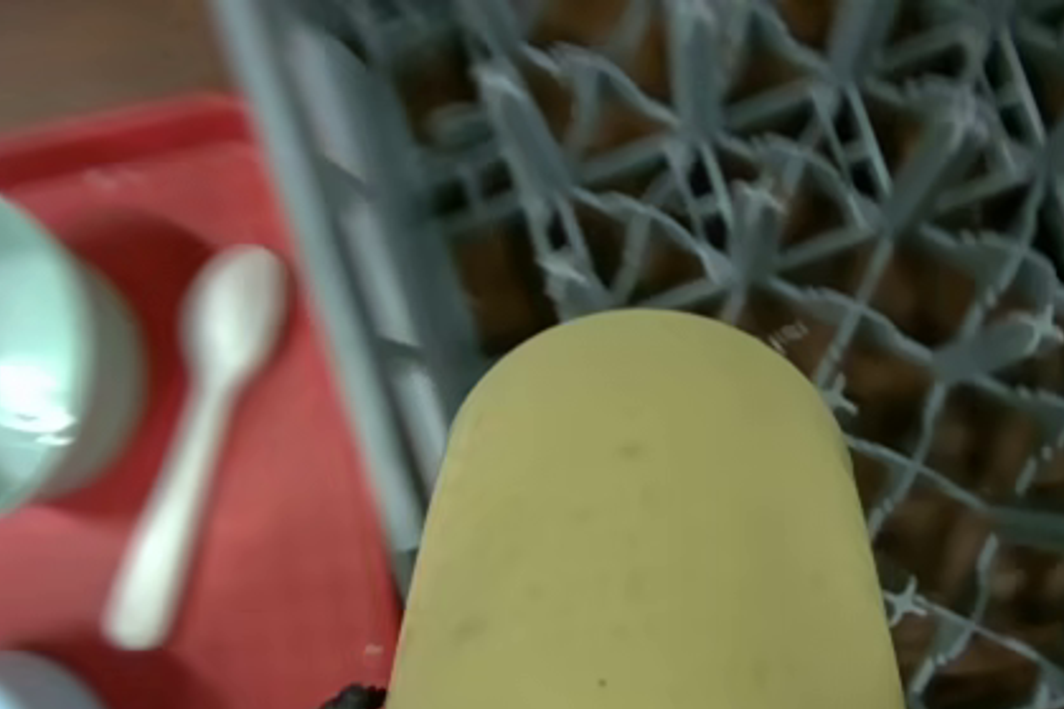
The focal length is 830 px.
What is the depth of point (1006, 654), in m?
0.28
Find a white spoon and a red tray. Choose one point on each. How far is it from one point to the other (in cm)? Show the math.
White spoon: at (234, 306), depth ≈ 29.9 cm
Red tray: at (138, 179), depth ≈ 31.7 cm
Difference in the image plane ≈ 7.1 cm
Depth difference = 31.7 - 29.9 = 1.8 cm
Distance = √(difference in the image plane² + depth difference²) = √(7.1² + 1.8²) = 7.3 cm
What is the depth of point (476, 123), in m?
0.28
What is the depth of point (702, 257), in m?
0.28
